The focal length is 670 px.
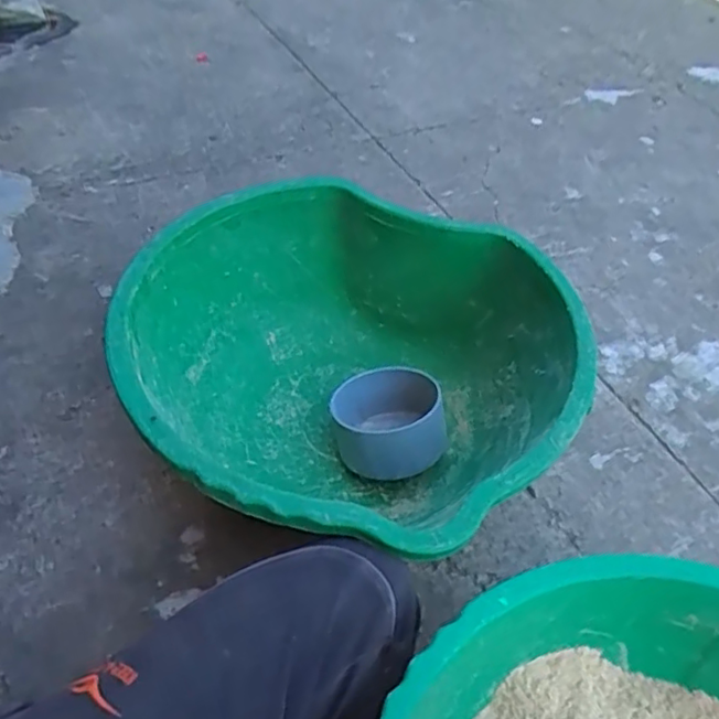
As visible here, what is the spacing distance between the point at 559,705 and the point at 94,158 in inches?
41.23

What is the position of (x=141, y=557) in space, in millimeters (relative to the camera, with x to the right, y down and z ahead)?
(-219, 199, 672)

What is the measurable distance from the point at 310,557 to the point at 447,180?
0.86 metres

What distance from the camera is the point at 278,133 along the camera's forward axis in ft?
4.06

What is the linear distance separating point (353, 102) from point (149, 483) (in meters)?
0.95

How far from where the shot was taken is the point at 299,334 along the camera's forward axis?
2.844 feet

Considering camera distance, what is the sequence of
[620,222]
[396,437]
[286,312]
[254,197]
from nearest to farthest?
[396,437]
[254,197]
[286,312]
[620,222]

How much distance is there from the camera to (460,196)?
3.780ft

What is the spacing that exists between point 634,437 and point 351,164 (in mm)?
690

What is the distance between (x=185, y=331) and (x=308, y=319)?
17.5 cm

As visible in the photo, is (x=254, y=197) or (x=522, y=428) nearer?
(x=522, y=428)

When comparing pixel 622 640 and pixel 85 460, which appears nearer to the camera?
pixel 622 640

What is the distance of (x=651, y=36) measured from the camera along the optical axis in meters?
1.74

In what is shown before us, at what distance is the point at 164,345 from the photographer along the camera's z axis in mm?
709

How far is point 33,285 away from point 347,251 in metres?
0.46

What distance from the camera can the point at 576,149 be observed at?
130.1cm

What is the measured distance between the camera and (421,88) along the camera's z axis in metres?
1.37

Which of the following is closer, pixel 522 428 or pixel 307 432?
pixel 522 428

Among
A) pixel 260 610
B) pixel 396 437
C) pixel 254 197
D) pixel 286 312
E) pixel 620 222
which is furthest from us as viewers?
pixel 620 222

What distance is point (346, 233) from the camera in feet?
2.74

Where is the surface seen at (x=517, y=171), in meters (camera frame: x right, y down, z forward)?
(0.290, -0.345, 1.225)

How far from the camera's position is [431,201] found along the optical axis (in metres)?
1.15

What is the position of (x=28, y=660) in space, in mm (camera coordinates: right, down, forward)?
(-298, 270, 600)
